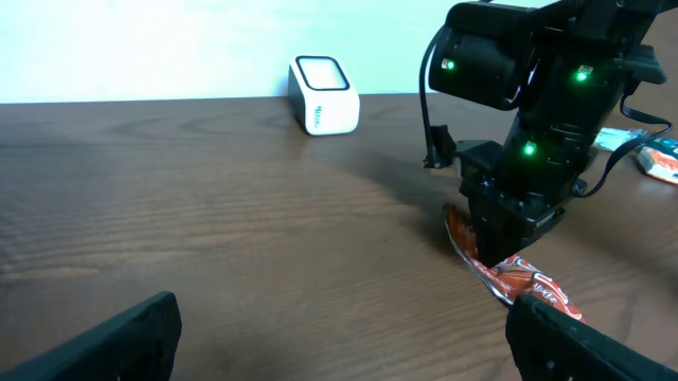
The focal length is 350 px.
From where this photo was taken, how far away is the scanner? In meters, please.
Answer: around 0.496 m
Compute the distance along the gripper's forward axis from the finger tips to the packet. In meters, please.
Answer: around 0.181 m
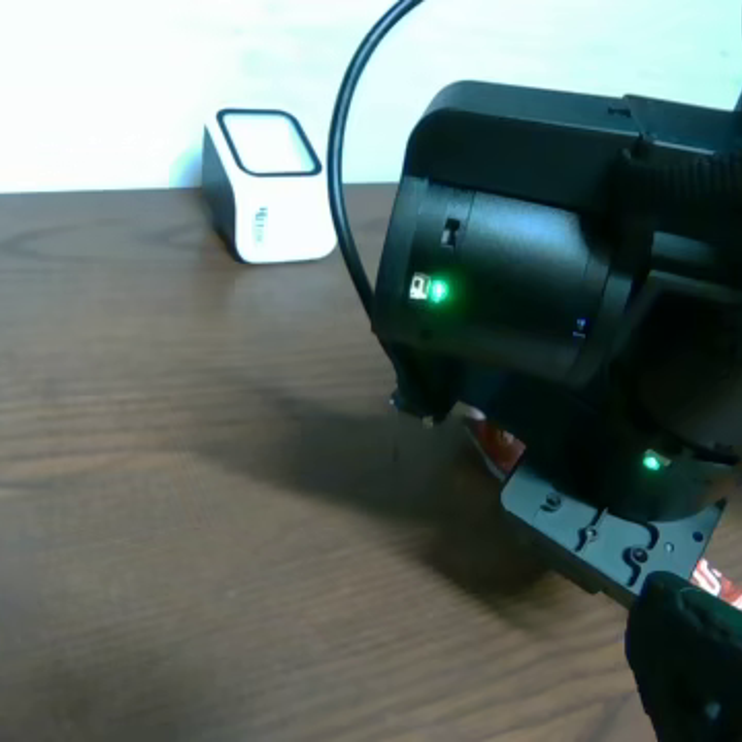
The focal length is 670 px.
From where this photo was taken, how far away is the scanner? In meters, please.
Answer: around 0.496 m
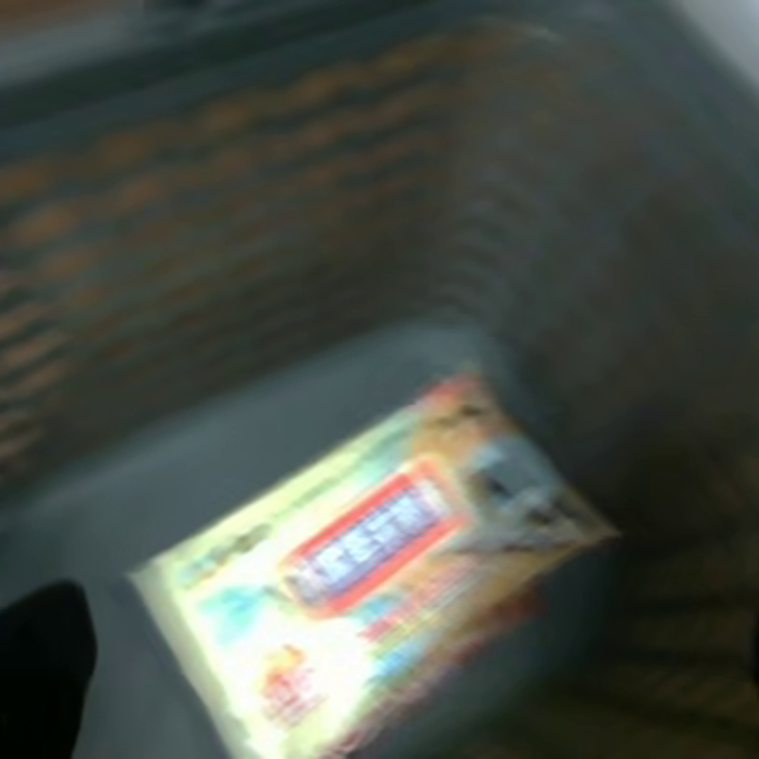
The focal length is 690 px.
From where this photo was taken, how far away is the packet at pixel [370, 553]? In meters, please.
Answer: around 0.358 m
